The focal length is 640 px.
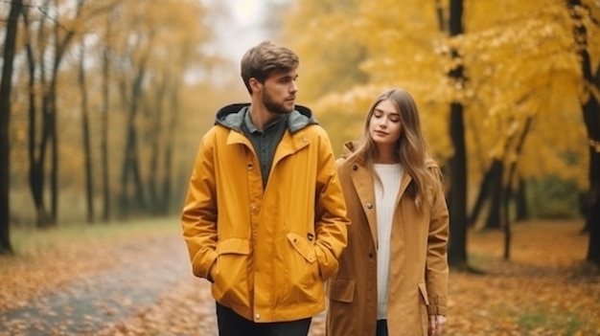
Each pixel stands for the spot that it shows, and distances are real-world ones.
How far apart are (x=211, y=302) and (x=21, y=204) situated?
69.4 ft

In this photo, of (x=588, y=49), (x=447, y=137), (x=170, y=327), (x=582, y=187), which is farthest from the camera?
(x=582, y=187)

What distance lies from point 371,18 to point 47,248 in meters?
9.10

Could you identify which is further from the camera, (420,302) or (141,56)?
(141,56)

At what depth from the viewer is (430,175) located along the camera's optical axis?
3.67 m

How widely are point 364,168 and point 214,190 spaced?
0.93 meters

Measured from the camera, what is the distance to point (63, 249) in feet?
49.1

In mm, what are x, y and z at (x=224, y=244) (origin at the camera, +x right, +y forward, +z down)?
(-364, 3082, 371)

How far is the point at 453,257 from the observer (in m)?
12.1

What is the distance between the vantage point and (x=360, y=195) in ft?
11.8

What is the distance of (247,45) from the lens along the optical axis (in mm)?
34719

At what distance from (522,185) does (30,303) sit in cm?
2163

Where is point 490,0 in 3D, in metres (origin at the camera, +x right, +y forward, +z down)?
(3.93, 13.16, -3.47)

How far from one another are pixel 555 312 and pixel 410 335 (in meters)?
5.23

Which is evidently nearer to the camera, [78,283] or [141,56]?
[78,283]

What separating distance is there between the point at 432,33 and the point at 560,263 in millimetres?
5651

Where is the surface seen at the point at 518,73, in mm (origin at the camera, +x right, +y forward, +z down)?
(3562, 10398, -1550)

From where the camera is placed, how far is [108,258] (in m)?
13.9

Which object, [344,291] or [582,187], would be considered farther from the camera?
[582,187]

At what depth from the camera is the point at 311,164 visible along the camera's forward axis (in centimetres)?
319

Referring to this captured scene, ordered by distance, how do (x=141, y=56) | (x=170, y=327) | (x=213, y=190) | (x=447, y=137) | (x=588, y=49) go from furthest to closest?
(x=141, y=56), (x=447, y=137), (x=588, y=49), (x=170, y=327), (x=213, y=190)

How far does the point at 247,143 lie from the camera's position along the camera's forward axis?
3.12 metres

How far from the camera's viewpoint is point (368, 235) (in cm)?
361
